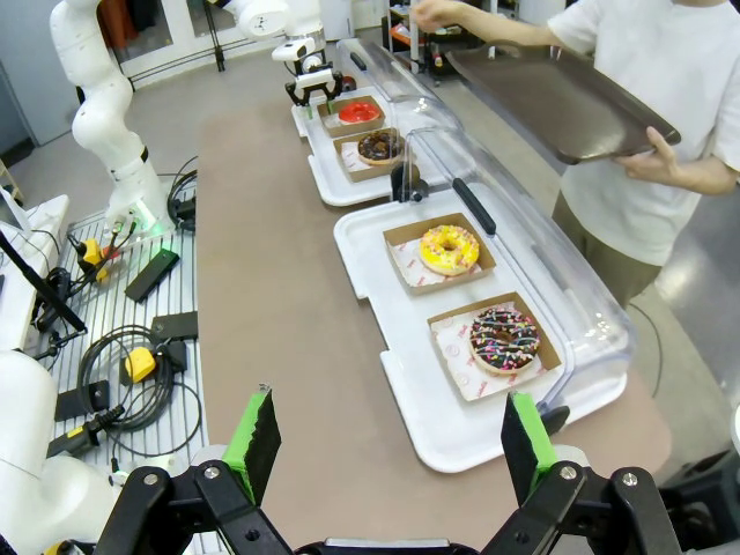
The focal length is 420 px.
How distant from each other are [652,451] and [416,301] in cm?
40.9

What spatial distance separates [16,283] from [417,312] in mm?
1053

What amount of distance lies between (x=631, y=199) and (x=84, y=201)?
3.042 meters

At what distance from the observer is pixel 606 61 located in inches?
23.43

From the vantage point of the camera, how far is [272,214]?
2.542 ft

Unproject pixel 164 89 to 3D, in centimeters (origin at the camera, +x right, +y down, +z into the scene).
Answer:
(-196.0, -188.2, 334.9)

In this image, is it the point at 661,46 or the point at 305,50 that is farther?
the point at 305,50

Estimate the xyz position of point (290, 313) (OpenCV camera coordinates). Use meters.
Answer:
(-0.121, 0.040, 0.628)

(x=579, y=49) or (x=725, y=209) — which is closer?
(x=579, y=49)

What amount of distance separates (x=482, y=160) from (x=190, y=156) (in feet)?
7.895

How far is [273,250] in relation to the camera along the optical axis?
0.717 metres

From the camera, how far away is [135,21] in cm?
294.5

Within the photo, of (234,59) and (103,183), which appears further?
(234,59)

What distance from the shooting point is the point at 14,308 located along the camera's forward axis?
788mm

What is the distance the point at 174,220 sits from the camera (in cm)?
99.5

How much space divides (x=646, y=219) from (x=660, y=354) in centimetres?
115.9

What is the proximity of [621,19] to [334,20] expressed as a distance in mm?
3633

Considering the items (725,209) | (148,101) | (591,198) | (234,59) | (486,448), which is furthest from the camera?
(234,59)

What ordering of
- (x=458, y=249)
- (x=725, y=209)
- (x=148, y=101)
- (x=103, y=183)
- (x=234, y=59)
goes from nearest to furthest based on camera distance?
(x=458, y=249)
(x=725, y=209)
(x=103, y=183)
(x=148, y=101)
(x=234, y=59)

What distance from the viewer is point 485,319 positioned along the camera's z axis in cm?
54.4

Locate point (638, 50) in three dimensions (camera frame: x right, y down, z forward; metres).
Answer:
(0.445, -0.393, 0.513)

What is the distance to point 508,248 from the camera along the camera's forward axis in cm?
42.0

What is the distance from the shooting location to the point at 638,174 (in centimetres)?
52.6
